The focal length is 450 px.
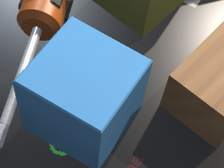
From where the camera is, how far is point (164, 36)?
9.50 inches

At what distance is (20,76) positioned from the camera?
0.574ft

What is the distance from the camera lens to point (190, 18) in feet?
0.819

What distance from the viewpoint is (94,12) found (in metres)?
0.246

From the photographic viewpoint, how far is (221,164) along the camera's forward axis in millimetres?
204

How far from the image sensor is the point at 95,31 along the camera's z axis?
0.620ft

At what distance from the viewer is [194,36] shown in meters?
0.243

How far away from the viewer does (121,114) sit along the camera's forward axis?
17.9 cm

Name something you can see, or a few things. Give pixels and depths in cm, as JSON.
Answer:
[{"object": "cube", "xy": [81, 92], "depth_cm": 17.3}, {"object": "block", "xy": [221, 81], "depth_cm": 19.7}, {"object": "screwdriver", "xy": [47, 1], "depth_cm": 21.9}]

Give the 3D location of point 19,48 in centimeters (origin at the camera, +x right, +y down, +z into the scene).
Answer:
(-4.5, -1.7, 23.0)
